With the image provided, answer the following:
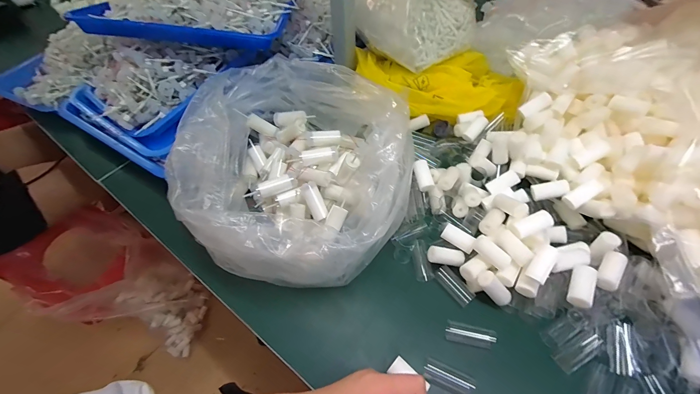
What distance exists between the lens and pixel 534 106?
43.8cm

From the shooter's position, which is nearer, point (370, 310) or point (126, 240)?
point (370, 310)

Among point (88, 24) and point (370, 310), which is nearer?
point (370, 310)

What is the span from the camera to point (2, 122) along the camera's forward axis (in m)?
0.96

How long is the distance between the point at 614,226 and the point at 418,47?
0.37 meters

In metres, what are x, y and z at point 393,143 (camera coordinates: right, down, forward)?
(0.050, -0.062, 0.352)

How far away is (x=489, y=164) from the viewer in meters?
0.43

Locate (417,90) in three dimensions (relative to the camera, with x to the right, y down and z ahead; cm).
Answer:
(11.0, -17.4, 49.2)

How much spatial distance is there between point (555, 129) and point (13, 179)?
1.15 m

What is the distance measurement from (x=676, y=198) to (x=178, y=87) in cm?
68.5

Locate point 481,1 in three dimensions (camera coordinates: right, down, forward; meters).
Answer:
(0.354, -0.524, 0.812)

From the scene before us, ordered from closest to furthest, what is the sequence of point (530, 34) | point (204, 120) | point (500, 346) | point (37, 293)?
point (500, 346) < point (204, 120) < point (530, 34) < point (37, 293)

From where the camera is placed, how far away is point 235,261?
34.6cm

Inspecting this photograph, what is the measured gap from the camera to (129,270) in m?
1.01

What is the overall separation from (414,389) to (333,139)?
1.007ft

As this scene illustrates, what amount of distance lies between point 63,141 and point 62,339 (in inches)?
33.61

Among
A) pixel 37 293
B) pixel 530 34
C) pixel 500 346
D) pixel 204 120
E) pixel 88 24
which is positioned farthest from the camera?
pixel 37 293

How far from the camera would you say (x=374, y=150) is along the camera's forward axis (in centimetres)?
35.6

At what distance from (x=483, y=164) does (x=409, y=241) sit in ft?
0.51

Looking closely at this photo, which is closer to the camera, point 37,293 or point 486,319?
point 486,319

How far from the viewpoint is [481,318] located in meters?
0.35

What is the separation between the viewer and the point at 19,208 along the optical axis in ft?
2.60

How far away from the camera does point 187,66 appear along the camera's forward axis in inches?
20.19
